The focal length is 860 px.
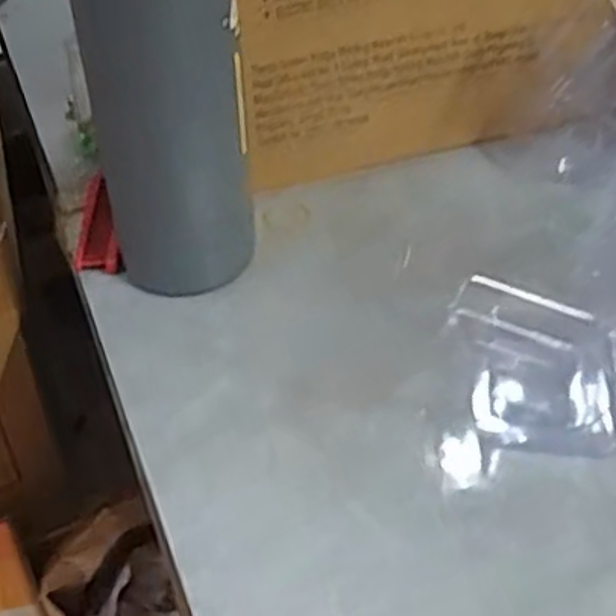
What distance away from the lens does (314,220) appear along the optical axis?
0.555 meters

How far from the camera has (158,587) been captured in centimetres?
72.4

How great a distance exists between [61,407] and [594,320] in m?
0.618

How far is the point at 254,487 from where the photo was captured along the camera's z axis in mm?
406

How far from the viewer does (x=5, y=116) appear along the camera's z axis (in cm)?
128.1

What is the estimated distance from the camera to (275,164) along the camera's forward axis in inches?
22.76

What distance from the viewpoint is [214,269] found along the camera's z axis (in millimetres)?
510

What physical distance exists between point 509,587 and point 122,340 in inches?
9.34

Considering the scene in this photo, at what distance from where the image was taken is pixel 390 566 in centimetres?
37.7

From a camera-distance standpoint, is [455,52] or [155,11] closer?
[155,11]

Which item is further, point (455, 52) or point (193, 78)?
point (455, 52)

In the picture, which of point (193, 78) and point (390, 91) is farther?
point (390, 91)

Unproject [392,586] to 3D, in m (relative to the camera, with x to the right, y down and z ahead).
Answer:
(0.033, 0.114, 0.369)

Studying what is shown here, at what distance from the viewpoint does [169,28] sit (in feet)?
1.422

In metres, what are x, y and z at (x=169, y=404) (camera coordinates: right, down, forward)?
(-0.073, 0.050, 0.448)

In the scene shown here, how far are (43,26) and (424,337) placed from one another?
0.629 meters

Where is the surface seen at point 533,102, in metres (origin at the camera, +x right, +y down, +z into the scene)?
(0.149, -0.140, 0.599)

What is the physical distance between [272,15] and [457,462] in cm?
27.9

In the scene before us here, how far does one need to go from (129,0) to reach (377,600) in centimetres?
30.0

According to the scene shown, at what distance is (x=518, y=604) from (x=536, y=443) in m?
0.083

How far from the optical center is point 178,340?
481 millimetres
